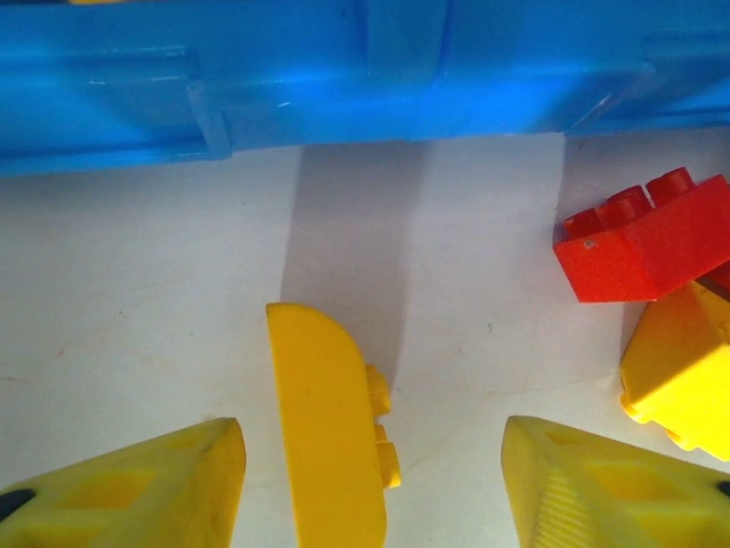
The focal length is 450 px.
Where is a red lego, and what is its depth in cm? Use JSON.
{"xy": [639, 240], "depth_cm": 10.4}
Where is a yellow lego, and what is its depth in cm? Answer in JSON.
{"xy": [327, 440], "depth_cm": 10.0}
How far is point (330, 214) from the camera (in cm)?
12.8
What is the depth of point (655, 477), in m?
0.07
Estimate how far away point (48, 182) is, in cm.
12.1
